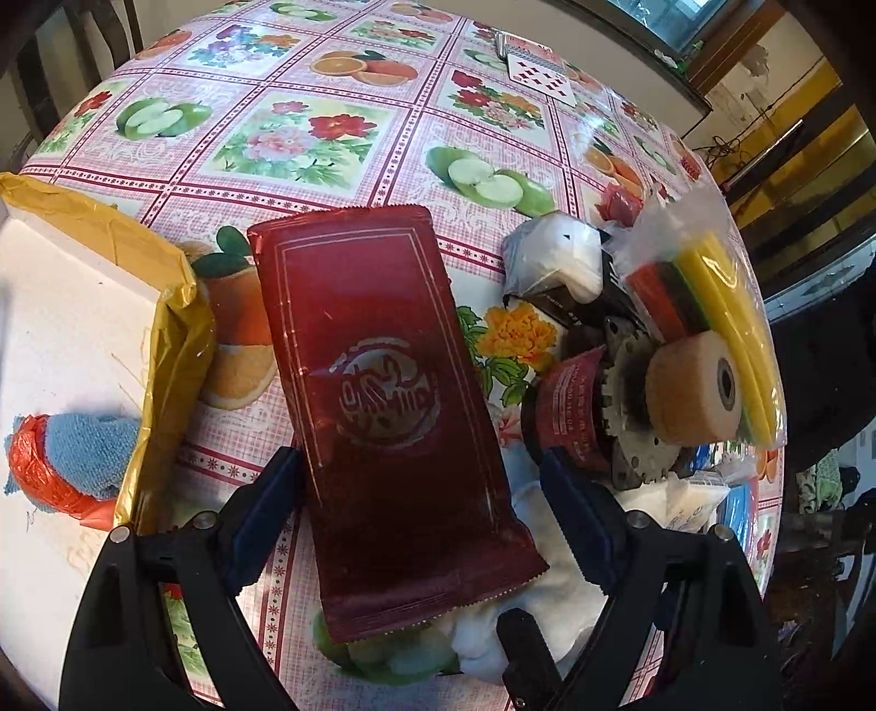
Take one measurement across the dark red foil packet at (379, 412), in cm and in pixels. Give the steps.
Physical size ≈ 6.8 cm
Edge pixels: (296, 434), (479, 387)
Size in pixels = √((479 − 296)² + (434 − 387)²) = 189 px
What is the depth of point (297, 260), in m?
0.12
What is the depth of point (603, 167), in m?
0.24
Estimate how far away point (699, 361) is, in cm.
6.6
